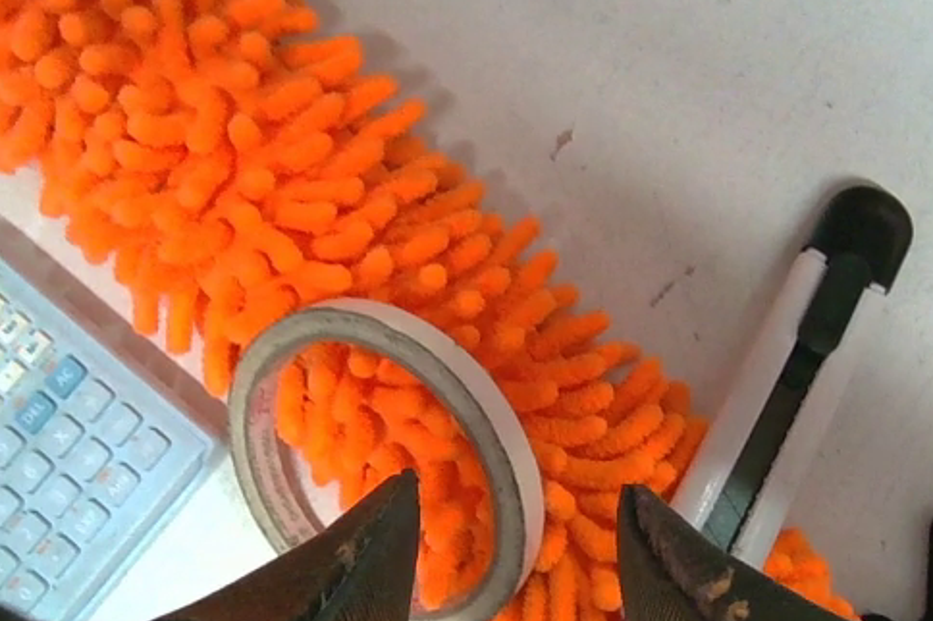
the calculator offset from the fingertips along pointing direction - 4.2 centimetres
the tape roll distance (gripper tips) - 5.4 centimetres
